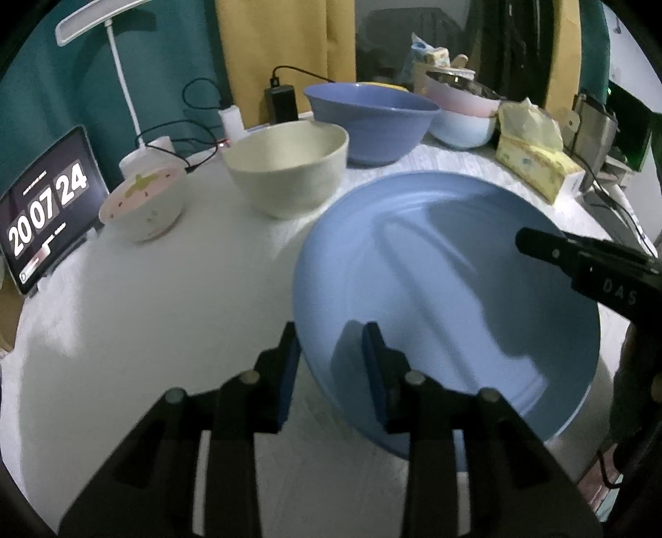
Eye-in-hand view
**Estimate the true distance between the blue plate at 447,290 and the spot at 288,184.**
14.0 cm

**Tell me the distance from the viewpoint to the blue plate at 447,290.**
15.2 cm

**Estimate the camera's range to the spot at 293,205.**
21.7 cm

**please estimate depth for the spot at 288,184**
19.1 cm

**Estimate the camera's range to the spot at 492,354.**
12.0 cm

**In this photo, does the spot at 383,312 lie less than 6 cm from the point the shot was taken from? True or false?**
false

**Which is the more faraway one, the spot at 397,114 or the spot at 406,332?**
the spot at 397,114

